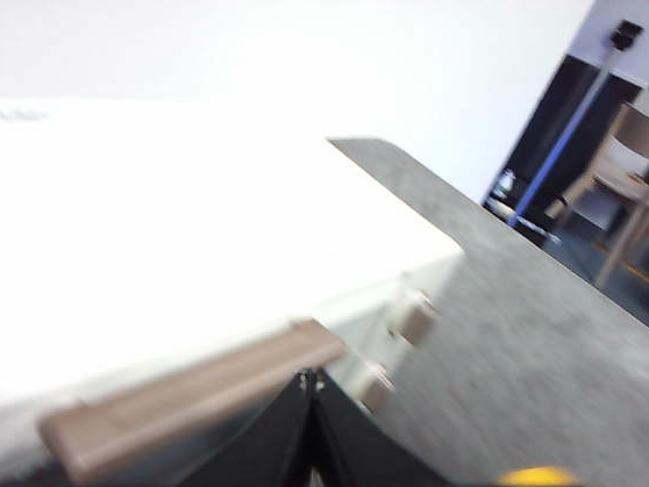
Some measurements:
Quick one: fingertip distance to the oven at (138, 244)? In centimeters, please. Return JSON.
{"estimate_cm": 16.5}
